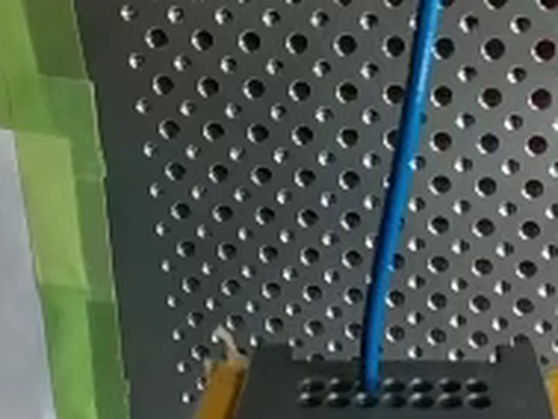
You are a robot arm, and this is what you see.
Prompt: How far does the point at (462, 340) lie from the point of view of this shot? No need to be exact.
Response: 0.42 meters

Prompt: How far does the point at (104, 311) lie from the point of view of this shot? No need to be exact.
Response: 0.46 meters

Prompt: How far does the point at (66, 275) lie from the point of view of this shot? No need to be exact.
Response: 0.46 meters

